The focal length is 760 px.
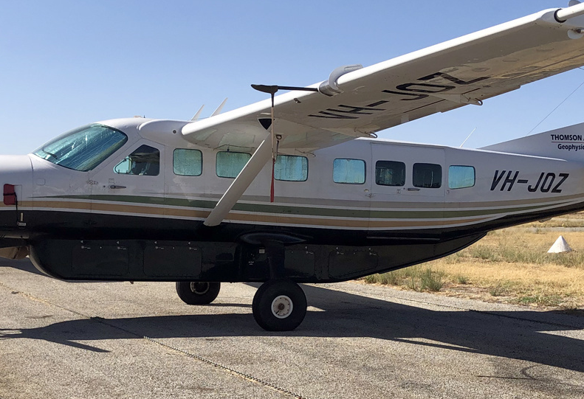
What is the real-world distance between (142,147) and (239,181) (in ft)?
5.46

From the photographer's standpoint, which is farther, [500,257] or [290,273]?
[500,257]

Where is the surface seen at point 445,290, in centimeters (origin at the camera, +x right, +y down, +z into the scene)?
(343, 204, 1672)

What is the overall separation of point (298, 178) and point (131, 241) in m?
2.78

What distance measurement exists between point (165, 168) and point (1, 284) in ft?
23.1

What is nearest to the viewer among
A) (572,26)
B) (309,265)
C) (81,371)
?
(572,26)

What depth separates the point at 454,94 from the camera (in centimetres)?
909

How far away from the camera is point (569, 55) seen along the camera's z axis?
750cm

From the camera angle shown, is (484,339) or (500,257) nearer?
(484,339)

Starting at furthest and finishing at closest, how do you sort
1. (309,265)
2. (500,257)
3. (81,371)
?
(500,257) > (309,265) > (81,371)

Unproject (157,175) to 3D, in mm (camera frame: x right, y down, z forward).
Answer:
(-2022, -367, 11502)

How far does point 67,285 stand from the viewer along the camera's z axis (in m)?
16.6

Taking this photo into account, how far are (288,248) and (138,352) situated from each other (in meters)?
3.75

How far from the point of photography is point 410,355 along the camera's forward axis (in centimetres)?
907

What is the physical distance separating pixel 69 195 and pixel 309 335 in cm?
399

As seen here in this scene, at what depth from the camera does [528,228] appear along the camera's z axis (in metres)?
63.9

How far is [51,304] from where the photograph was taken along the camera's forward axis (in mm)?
13297

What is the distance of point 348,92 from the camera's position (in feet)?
29.8

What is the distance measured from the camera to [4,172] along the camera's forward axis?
10.8 m

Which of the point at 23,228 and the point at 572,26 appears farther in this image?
the point at 23,228

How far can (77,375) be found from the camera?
299 inches

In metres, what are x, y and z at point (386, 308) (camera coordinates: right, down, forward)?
(1.74, 2.01, 13.83)

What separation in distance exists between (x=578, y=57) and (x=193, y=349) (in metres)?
5.46
